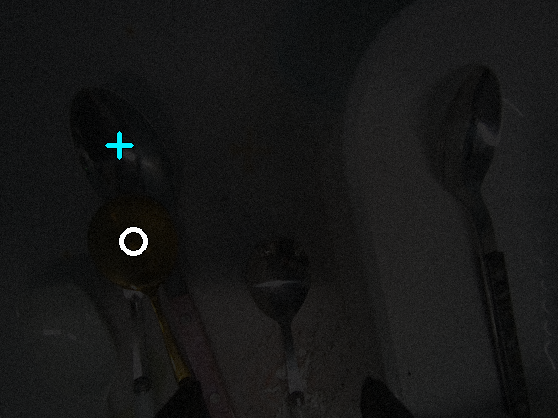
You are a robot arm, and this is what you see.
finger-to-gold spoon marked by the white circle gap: 9.2 cm
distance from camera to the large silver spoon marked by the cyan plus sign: 11.3 cm
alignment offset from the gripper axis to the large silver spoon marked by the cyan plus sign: 7.3 cm to the left, 7.1 cm up
